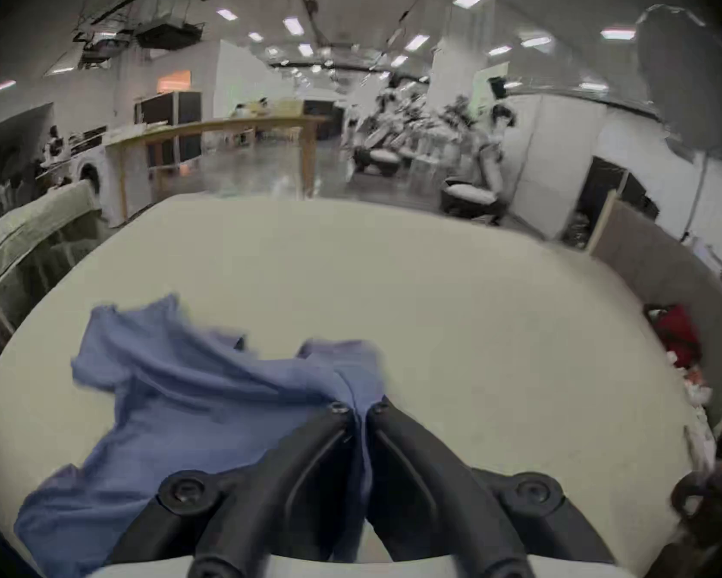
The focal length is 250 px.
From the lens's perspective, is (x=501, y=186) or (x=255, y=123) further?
(x=501, y=186)

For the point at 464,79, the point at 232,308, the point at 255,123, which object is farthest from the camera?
the point at 464,79

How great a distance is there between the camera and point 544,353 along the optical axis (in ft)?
1.14

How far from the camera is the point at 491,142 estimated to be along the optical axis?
1.73 metres

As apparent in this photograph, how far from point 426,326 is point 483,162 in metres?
2.37

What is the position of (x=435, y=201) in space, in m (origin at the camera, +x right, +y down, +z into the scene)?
(0.923, -1.078, 2.813)

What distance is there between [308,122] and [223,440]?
4.959 ft

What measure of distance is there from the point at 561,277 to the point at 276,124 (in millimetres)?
1571

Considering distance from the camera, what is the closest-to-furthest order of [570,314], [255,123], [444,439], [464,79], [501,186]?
[444,439], [570,314], [255,123], [501,186], [464,79]

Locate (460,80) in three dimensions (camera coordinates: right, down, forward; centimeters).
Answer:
(216.1, -450.5, 376.3)

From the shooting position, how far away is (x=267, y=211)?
676mm

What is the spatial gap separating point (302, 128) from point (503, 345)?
1.48 meters

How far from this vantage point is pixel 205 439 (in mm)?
141

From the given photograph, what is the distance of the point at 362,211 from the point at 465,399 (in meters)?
0.64

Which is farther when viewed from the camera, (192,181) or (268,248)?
(192,181)

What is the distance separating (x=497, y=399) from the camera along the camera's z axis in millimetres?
274

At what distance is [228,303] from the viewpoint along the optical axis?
0.35 metres

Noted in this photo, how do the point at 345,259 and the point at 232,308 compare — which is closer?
the point at 232,308

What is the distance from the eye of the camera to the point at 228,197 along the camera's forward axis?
761 mm

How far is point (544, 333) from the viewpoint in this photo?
39.1cm

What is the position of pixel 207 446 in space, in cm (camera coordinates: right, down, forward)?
(-11.5, 11.9, 13.6)

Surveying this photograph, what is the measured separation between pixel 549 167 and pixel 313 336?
3.31 meters

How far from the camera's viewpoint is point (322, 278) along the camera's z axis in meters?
0.44
